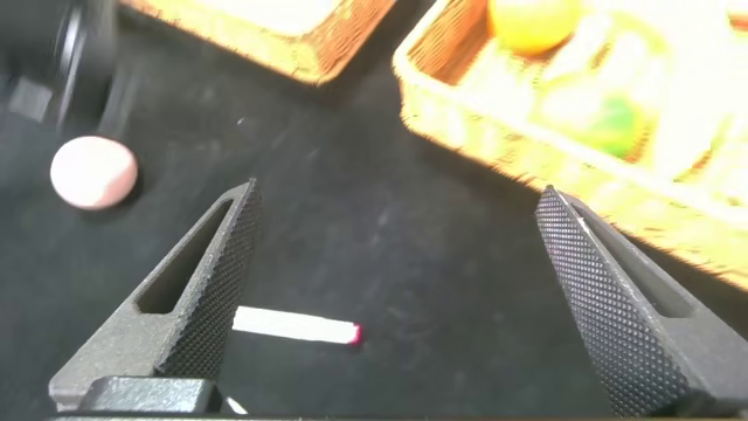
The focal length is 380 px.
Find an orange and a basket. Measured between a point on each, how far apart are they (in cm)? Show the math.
Orange: pixel (531, 23), depth ≈ 30.3 cm
Basket: pixel (669, 212), depth ≈ 23.5 cm
Gap in the image plane ≈ 16.2 cm
Depth gap = 30.3 - 23.5 = 6.8 cm
Total distance = √(gap in the image plane² + depth gap²) = √(16.2² + 6.8²) = 17.6 cm
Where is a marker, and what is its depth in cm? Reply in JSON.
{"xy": [255, 321], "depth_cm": 29.9}
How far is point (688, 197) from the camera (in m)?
0.216
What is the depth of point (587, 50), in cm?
31.4
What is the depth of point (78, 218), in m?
0.376
